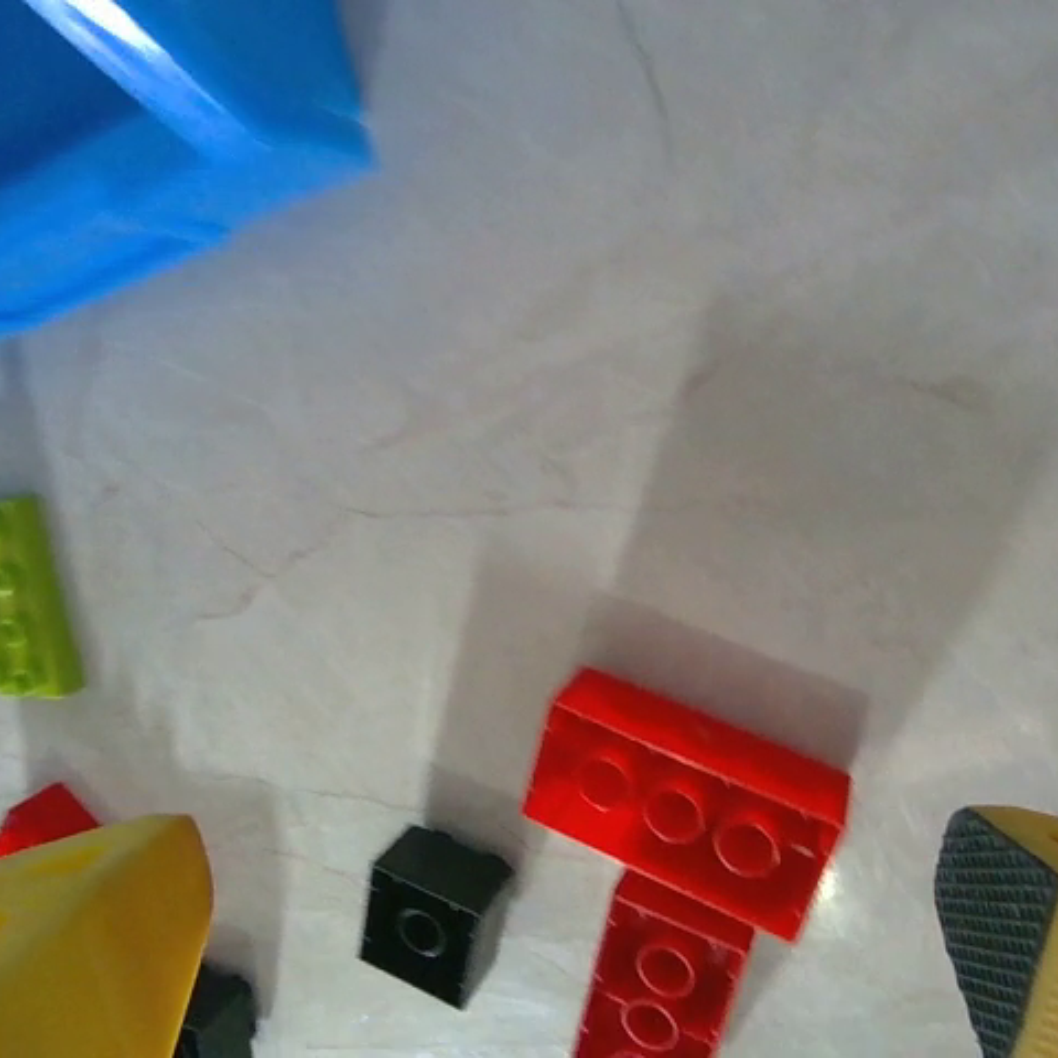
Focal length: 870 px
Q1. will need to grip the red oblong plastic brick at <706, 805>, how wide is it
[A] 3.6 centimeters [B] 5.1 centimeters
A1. A

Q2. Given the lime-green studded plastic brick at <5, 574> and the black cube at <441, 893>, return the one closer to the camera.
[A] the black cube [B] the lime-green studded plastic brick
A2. A

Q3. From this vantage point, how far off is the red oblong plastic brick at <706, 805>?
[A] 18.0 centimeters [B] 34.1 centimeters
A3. A

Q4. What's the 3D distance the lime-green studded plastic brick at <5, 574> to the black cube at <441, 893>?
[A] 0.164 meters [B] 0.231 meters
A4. A

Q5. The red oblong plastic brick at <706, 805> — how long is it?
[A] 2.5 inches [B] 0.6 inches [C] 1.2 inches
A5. A

